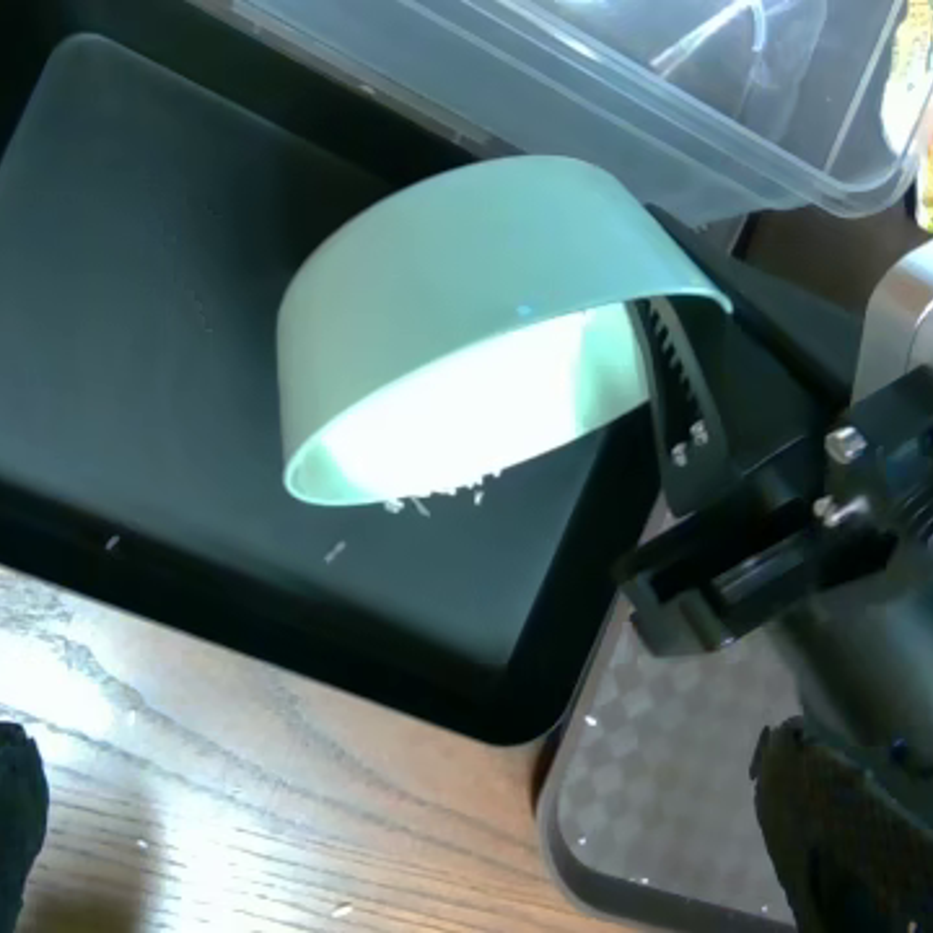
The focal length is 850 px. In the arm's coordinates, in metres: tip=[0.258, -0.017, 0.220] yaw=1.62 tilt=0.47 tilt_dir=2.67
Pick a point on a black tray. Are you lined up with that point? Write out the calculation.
Black tray: at (40, 410)
Going straight down, the gripper lands at: (244, 525)
Error right in the picture ≈ -0.072 m
Error up in the picture ≈ 0.042 m
Picture right, in the arm's axes = (cos(yaw), sin(yaw)) = (cos(1.62), sin(1.62)) = (-0.049, 0.999)
Picture up, in the arm's axes = (-sin(yaw), cos(yaw)) = (-0.999, -0.049)
Move = error right × picture right + error up × picture up = -0.072 × (-0.049, 0.999) + 0.042 × (-0.999, -0.049) = (-0.038, -0.074) m
Goal = tip + move = (0.258, -0.017) + (-0.038, -0.074) = (0.220, -0.091) m
Distance to move = √((-0.038)² + (-0.074)²) = 0.083 m
Lined up (within 0.02 m)? 0.083 ≥ 0.02, so no
